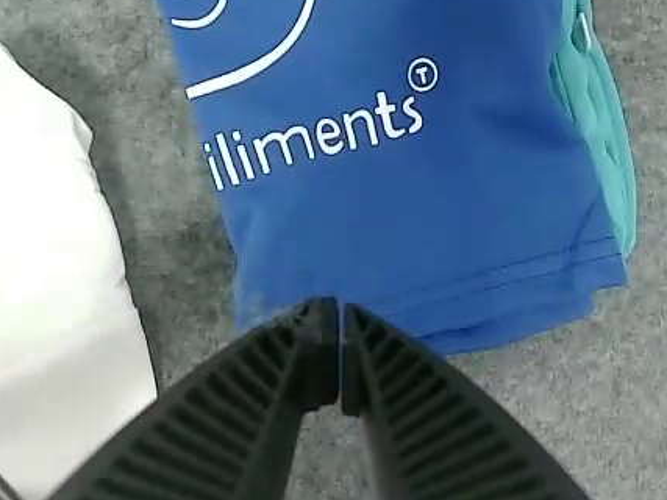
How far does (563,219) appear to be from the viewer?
257 millimetres

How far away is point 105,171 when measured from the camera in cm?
29.7

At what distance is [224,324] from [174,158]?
0.072 meters

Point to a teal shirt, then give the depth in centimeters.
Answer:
(606,149), 26.9 centimeters

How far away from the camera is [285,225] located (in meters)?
0.256

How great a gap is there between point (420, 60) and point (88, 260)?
157 mm

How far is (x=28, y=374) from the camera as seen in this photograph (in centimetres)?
29.9

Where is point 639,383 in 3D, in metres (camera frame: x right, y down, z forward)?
(0.134, 0.058, 0.303)

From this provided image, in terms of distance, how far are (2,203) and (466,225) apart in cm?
18.3

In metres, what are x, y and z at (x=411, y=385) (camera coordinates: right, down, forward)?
(0.012, 0.021, 0.110)

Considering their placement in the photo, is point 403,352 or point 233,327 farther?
point 233,327

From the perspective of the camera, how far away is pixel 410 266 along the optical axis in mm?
265

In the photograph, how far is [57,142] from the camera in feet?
0.939

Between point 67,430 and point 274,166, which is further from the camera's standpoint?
point 67,430

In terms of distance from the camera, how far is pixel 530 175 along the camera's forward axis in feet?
0.844

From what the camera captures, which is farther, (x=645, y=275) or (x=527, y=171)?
(x=645, y=275)

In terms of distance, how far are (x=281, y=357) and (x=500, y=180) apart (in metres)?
0.163

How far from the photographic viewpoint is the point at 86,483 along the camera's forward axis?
0.089 meters
